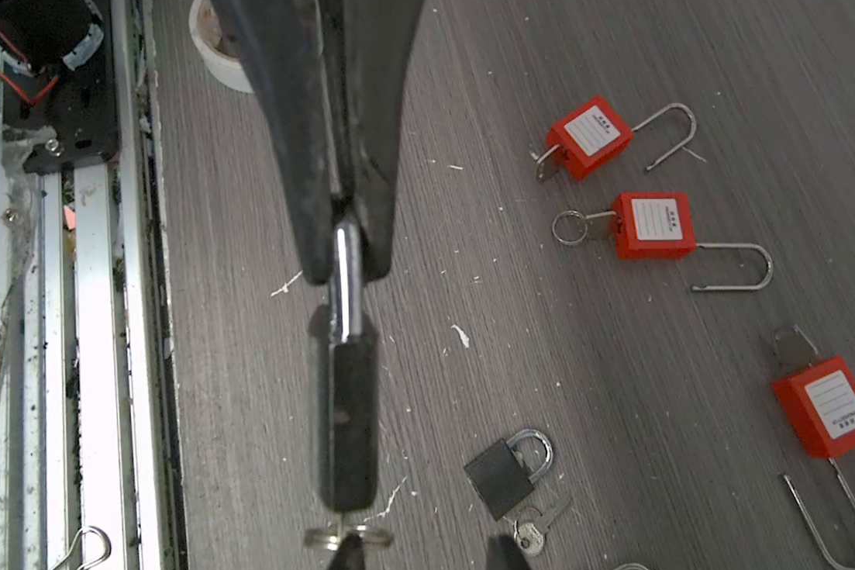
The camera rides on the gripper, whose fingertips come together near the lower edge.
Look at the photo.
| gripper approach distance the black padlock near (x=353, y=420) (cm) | 0.5 |
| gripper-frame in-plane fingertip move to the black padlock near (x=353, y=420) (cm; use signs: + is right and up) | -1.2, 2.6 |
